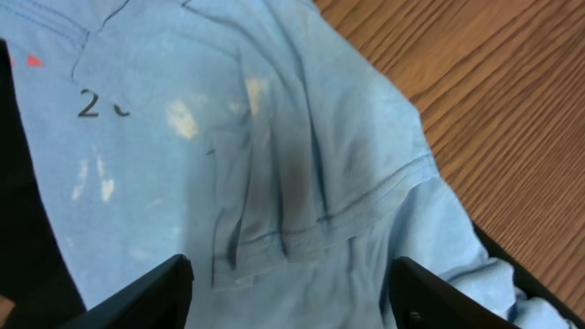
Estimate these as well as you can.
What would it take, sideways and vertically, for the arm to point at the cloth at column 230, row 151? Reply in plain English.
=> Correction is 3.1 cm to the left and 1.2 cm up.
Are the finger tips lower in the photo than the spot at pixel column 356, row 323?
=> No.
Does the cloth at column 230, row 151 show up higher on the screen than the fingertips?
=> Yes.
